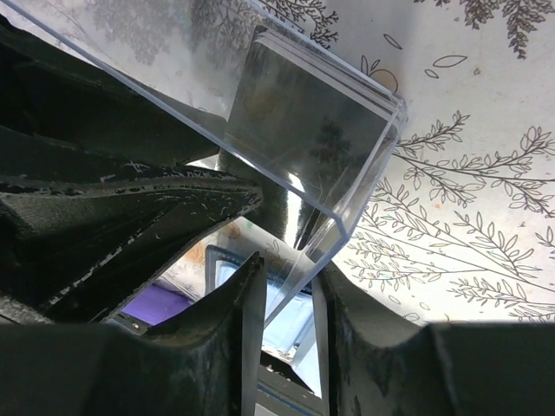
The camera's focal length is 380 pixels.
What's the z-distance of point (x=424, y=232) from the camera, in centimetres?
15.7 cm
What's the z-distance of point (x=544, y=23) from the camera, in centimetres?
9.3 cm
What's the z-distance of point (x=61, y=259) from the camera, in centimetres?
11.2 cm
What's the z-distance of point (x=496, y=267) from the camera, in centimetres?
15.0 cm
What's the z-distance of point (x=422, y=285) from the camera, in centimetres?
17.8 cm
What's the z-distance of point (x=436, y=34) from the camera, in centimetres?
10.7 cm
